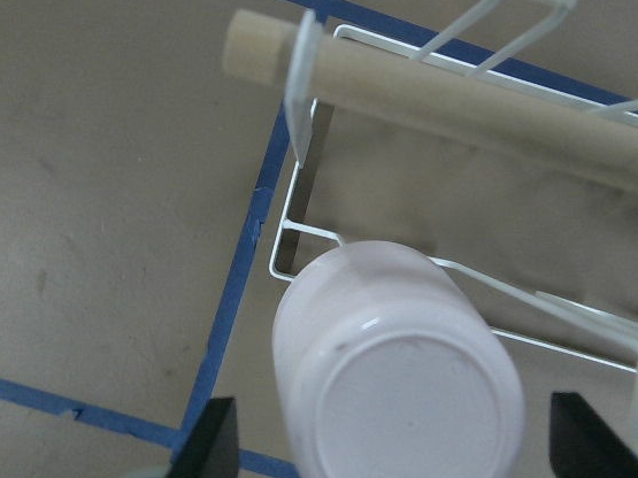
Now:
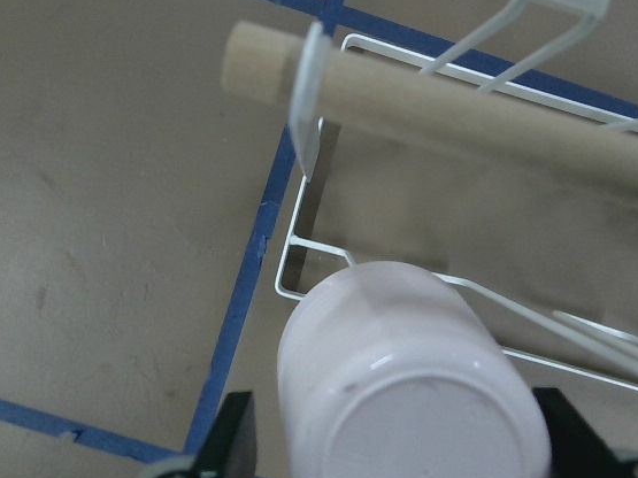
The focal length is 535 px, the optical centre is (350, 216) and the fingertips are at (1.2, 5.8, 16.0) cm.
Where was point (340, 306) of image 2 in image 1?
[332, 278]
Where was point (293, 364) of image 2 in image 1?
[288, 332]
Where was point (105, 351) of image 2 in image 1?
[104, 332]
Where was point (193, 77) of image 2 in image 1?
[188, 65]
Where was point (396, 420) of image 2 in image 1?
[384, 376]
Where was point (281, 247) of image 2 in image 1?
[274, 231]
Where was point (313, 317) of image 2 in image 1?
[306, 290]
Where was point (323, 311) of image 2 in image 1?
[316, 284]
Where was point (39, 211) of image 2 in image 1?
[39, 197]
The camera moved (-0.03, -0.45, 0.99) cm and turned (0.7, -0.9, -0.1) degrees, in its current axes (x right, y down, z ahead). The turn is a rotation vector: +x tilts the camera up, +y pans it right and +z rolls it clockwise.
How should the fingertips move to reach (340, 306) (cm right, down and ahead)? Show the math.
In image 1: (332, 278)
Lens distortion: small
With the camera's turn undone = (332, 278) rotated by (-0.7, 0.9, 0.1) degrees = (340, 285)
Shift in y = 285 - 306 = -21 px
Pixels from centre = 285 - 216 = 69 px
Depth = (focal length * move down - pixels from centre * move ahead) / shift = (535 * (-0.45) - 69 * 0.99) / (-21) = (-240.75 - 68.31) / (-21) = -309.06 / (-21) = 14.7 cm
Right of the camera = (x - centre x) * depth / focal length = (340 - 350) * 14.7 / 535 = -0.3 cm
Down from the camera = (y - centre y) * depth / focal length = (306 - 216) * 14.7 / 535 = 2.5 cm
From the fingertips = (right, down, depth) - fingertips = (-0.3, 2.5, 14.7) - (1.2, 5.8, 16.0) = (-1.5, -3.3, -1.3) cm
Would the fingertips close on that exact spot? no
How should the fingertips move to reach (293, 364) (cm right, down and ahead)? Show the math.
In image 1: (288, 332)
Lens distortion: small
With the camera's turn undone = (288, 332) rotated by (-0.7, 0.9, 0.1) degrees = (296, 339)
Shift in y = 339 - 364 = -25 px
Pixels from centre = 339 - 216 = 123 px
Depth = (focal length * move down - pixels from centre * move ahead) / shift = (535 * (-0.45) - 123 * 0.99) / (-25) = (-240.75 - 121.77) / (-25) = -362.52 / (-25) = 14.5 cm
Right of the camera = (x - centre x) * depth / focal length = (293 - 350) * 14.5 / 535 = -1.5 cm
Down from the camera = (y - centre y) * depth / focal length = (364 - 216) * 14.5 / 535 = 4.0 cm
From the fingertips = (right, down, depth) - fingertips = (-1.5, 4.0, 14.5) - (1.2, 5.8, 16.0) = (-2.7, -1.8, -1.5) cm
Would the fingertips close on that exact spot? no
